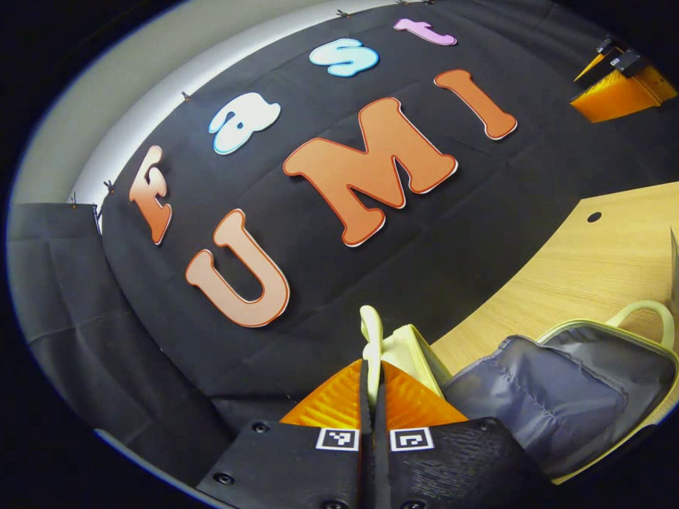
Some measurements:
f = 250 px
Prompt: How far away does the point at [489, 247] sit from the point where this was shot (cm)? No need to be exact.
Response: About 60 cm.

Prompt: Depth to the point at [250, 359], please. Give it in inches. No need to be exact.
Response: It's about 26 in away.

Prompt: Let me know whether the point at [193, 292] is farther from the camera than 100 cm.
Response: no

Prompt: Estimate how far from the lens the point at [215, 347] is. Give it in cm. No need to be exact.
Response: It's roughly 67 cm from the lens.

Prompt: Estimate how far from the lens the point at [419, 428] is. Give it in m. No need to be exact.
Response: Around 0.06 m.

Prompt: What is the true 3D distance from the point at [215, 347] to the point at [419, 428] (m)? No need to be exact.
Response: I'd say 0.80 m.

